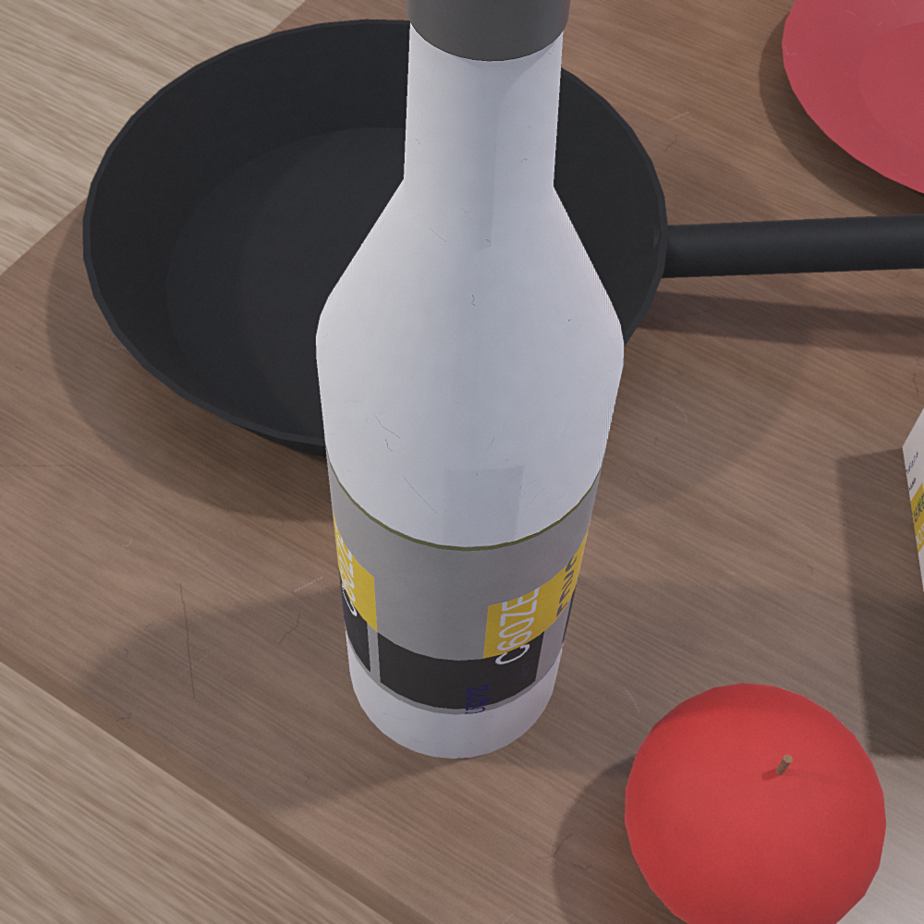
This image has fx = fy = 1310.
(1) The spot at pixel (323, 807) — depth? (Unit: m)
Solution: 0.45 m
(2) The spot at pixel (46, 809) — depth? (Unit: m)
Solution: 1.30 m
(3) The spot at pixel (530, 528) — depth? (Unit: m)
Solution: 0.33 m
(4) The spot at pixel (289, 162) — depth? (Unit: m)
Solution: 0.61 m
